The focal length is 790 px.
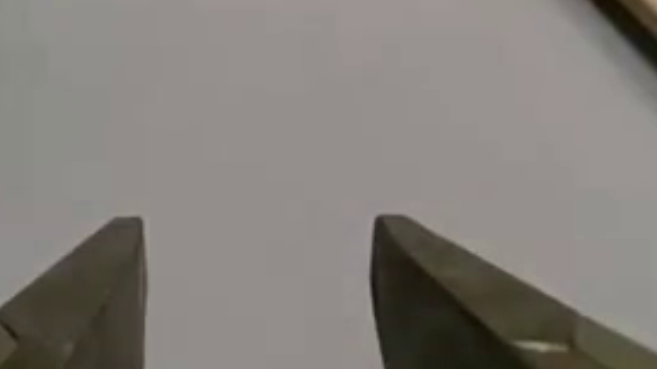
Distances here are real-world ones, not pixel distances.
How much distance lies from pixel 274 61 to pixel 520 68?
0.499 ft

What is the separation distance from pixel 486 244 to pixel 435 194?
0.033 metres

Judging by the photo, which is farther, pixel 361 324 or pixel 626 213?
pixel 626 213

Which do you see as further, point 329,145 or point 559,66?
point 559,66

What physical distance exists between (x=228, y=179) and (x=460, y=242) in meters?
0.113

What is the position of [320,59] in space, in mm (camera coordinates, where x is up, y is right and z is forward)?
(69, -6, 434)

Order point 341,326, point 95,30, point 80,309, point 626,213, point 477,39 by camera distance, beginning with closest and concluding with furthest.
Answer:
point 80,309 → point 341,326 → point 95,30 → point 626,213 → point 477,39

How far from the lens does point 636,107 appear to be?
49.3 centimetres

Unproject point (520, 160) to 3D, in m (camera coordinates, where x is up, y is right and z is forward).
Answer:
(0.014, 0.098, 0.435)

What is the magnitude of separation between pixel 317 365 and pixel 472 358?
24.9 cm

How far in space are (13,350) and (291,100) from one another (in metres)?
0.349

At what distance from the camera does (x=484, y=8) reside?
510mm

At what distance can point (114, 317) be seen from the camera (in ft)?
0.258

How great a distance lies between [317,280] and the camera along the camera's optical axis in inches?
13.71

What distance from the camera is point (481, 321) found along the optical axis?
79 mm

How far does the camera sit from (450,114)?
1.444 ft

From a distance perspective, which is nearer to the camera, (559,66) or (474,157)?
(474,157)

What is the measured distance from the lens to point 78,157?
0.345 m

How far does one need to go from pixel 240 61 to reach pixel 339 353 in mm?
166

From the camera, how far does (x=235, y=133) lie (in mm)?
384

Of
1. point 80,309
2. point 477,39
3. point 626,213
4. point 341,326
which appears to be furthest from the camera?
point 477,39

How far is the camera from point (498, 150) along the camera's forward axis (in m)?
0.435

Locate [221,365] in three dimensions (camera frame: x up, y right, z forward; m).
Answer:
(-0.071, -0.043, 0.310)
